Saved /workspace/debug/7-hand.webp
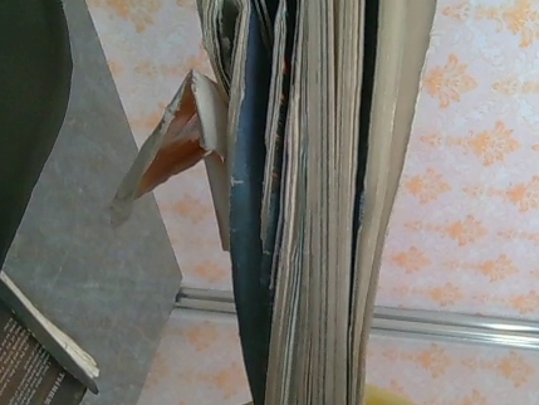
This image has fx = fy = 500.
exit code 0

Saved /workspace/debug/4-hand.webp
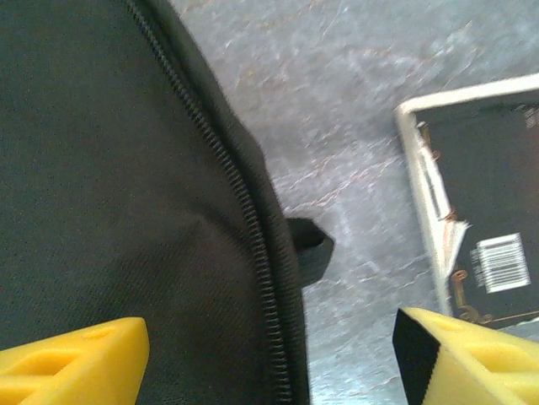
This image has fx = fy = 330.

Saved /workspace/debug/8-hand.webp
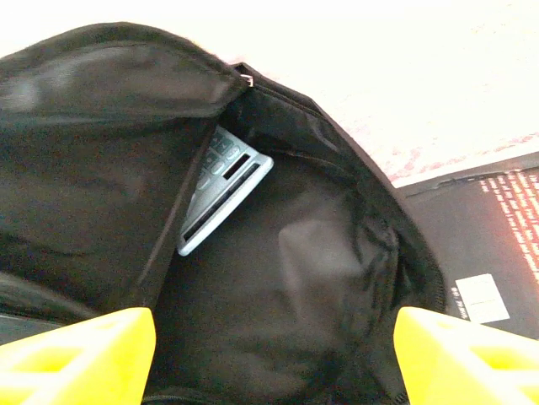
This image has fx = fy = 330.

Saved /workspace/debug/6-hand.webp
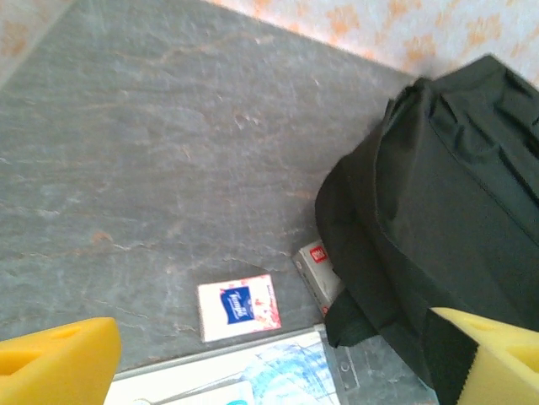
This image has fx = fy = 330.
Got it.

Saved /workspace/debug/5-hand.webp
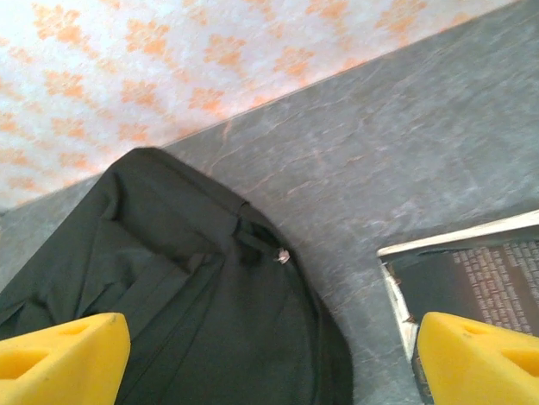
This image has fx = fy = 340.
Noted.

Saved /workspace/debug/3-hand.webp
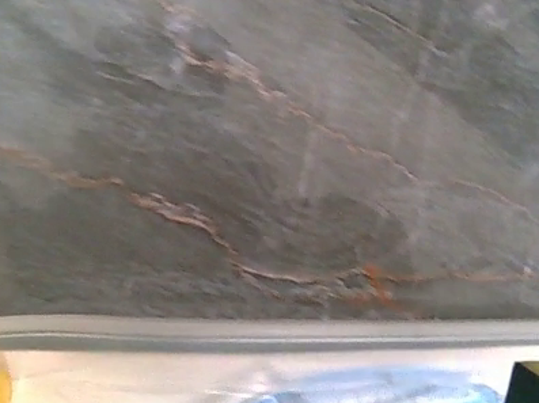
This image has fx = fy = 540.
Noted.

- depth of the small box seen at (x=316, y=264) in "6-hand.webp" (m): 0.348
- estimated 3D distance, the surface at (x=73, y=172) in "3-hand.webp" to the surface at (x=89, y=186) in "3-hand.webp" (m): 0.004
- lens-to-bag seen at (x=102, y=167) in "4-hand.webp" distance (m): 0.168
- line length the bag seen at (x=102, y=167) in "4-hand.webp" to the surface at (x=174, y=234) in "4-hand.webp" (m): 0.053
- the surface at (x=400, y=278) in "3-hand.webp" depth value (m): 0.109
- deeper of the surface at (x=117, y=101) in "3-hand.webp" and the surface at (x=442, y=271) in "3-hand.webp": surface at (x=442, y=271) in "3-hand.webp"
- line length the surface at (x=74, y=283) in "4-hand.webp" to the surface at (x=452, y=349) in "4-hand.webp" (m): 0.156
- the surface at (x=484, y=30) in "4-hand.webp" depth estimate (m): 0.213
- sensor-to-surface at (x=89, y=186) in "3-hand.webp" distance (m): 0.091
